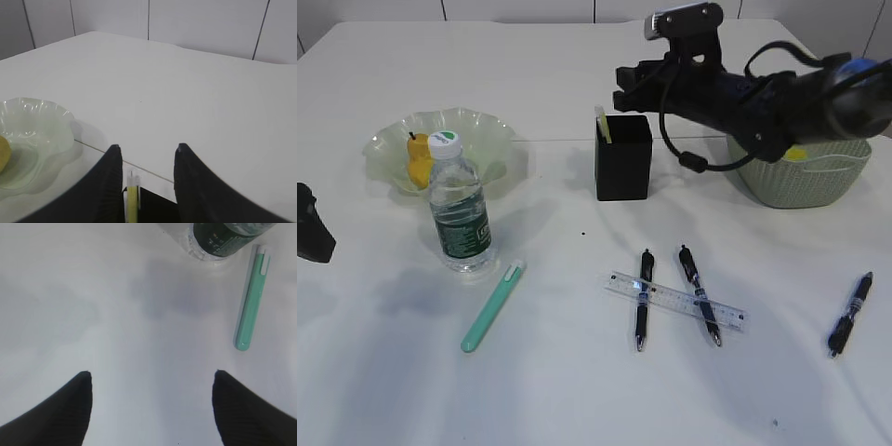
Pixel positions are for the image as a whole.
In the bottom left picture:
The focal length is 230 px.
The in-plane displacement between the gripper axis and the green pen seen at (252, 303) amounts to 12 cm to the right and 1 cm up.
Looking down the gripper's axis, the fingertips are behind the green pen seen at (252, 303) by 16 cm.
